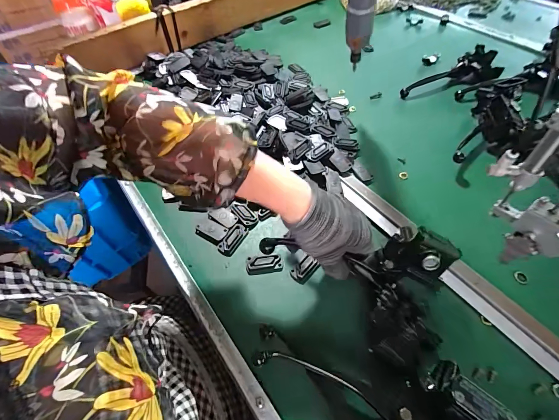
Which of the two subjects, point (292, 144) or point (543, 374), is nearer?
point (543, 374)

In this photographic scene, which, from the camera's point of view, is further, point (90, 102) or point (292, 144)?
point (292, 144)

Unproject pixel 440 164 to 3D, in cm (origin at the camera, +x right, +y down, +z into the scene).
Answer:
(26.3, -7.5, 48.4)

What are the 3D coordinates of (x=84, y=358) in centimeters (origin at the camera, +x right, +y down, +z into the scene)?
(-11.7, 8.9, 17.8)

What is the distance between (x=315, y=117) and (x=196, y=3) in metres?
0.454

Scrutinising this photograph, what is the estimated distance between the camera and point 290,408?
0.307 meters

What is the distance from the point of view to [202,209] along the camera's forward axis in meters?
0.452

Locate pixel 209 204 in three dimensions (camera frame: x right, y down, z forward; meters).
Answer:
(-0.108, -0.009, 0.453)

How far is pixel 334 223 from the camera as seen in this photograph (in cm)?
28.4

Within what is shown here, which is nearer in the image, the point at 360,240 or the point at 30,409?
the point at 30,409

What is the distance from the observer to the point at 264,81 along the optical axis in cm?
62.8

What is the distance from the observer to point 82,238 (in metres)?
0.217

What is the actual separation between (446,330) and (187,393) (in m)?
0.283

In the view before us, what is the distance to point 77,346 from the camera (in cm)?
17.9

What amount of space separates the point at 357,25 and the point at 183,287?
0.437 meters

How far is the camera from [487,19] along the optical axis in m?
0.801

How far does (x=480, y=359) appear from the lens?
1.048 feet

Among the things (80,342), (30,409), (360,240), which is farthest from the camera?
(360,240)

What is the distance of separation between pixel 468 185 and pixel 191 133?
1.392 ft

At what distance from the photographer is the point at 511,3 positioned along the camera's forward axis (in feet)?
2.712

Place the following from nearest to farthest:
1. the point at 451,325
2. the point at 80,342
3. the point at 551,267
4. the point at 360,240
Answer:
the point at 80,342
the point at 360,240
the point at 451,325
the point at 551,267

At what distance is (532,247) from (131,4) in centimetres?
88.0

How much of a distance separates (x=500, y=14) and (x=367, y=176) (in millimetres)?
743
